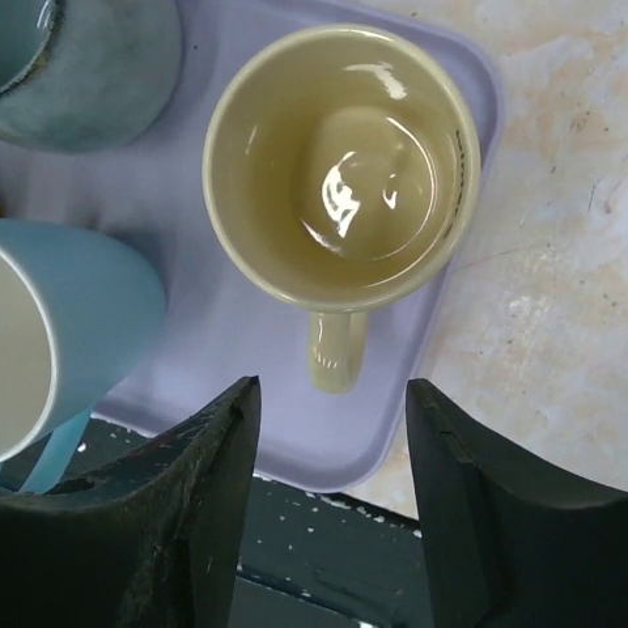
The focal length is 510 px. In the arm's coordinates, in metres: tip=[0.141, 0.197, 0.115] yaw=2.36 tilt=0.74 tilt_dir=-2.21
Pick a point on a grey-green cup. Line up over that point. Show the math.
Grey-green cup: at (49, 75)
Where the gripper would land: (346, 364)
Error right in the picture ~ -0.094 m
Error up in the picture ~ 0.094 m
Picture right, in the arm's axes = (cos(yaw), sin(yaw)) = (cos(2.36), sin(2.36)) = (-0.710, 0.704)
Picture up, in the arm's axes = (-sin(yaw), cos(yaw)) = (-0.704, -0.710)
Move = error right * picture right + error up * picture up = -0.094 * (-0.710, 0.704) + 0.094 * (-0.704, -0.710) = (0.001, -0.133) m
Target = tip + move = (0.141, 0.197) + (0.001, -0.133) = (0.142, 0.064) m
Length of the move = sqrt(0.001**2 + (-0.133)**2) = 0.133 m
Lined up before moving (within 0.02 m)? 0.133 >= 0.02, so no
